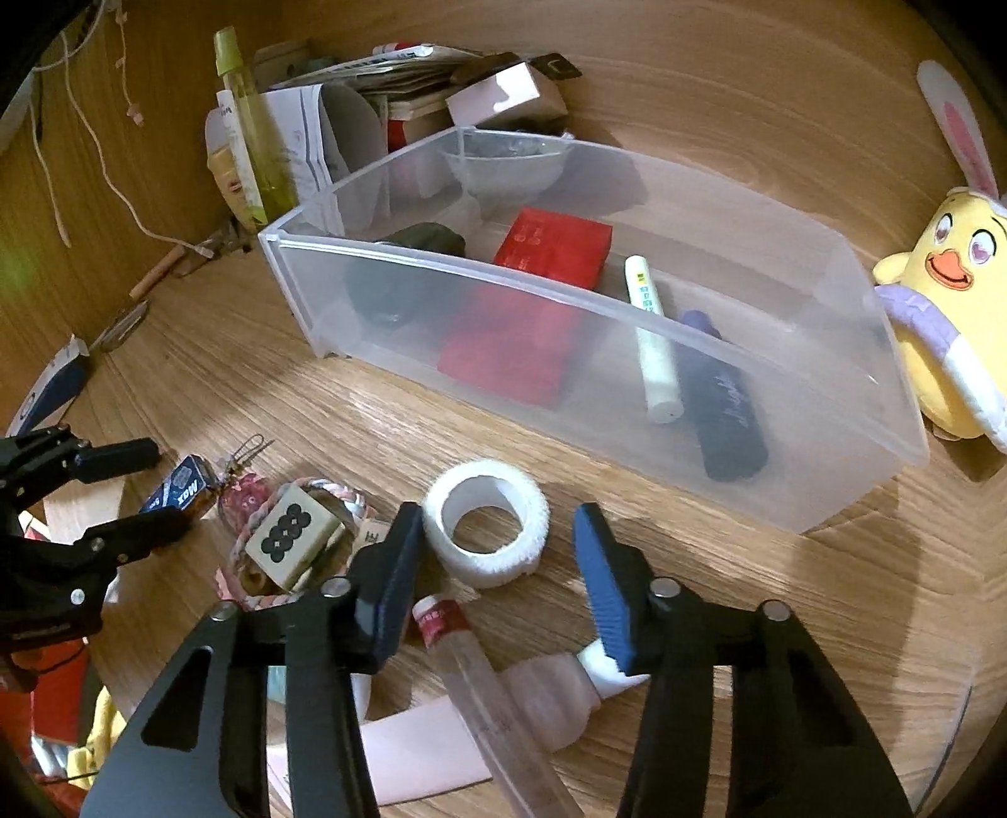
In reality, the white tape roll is 3.7 centimeters wide.
